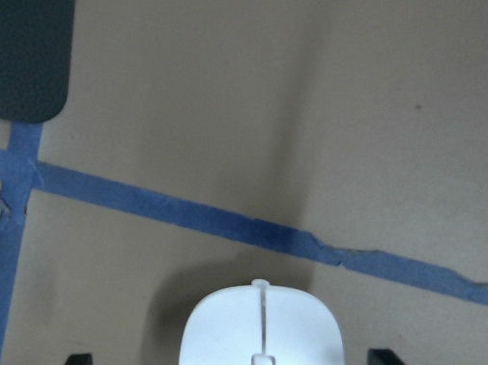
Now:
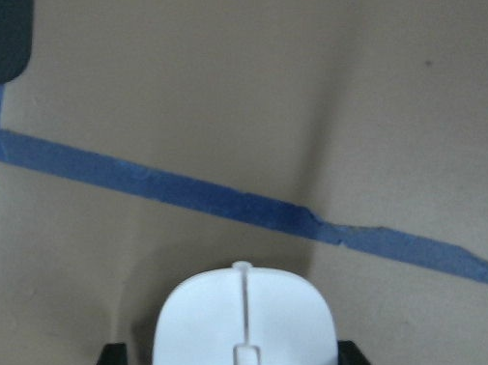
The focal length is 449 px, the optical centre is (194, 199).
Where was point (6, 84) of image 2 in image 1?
[44, 123]
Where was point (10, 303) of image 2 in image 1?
[41, 315]
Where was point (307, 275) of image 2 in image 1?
[312, 293]
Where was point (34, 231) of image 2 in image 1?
[65, 250]
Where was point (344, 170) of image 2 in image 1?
[343, 199]
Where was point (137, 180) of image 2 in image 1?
[158, 206]
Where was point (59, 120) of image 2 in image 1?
[90, 154]
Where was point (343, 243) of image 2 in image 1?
[342, 265]
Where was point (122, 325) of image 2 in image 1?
[143, 335]
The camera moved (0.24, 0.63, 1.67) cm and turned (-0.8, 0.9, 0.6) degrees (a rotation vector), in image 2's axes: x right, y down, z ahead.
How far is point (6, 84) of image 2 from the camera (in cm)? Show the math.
Match in image 1: (44, 123)
Lens distortion: small
With the camera's turn undone = (44, 123) rotated by (0.8, -0.9, -0.6) degrees = (35, 118)
Parallax in y = 118 - 84 = 34 px
Pixels from centre = 118 - 199 = -81 px
Depth = (focal length × move down - pixels from centre × move ahead) / parallax = (449 × 0.63 - (-81) × 1.67) / 34 = (282.87 - (-135.27)) / 34 = 418.14 / 34 = 12.3 cm
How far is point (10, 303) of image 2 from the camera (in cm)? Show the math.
Match in image 1: (41, 315)
Lens distortion: small
With the camera's turn undone = (41, 315) rotated by (0.8, -0.9, -0.6) degrees = (35, 311)
Parallax in x = 35 - 10 = 25 px
Pixels from centre = 35 - 194 = -159 px
Depth = (focal length × move right - pixels from centre × move ahead) / parallax = (449 × 0.24 - (-159) × 1.67) / 25 = (107.76 - (-265.53)) / 25 = 373.29 / 25 = 14.9 cm
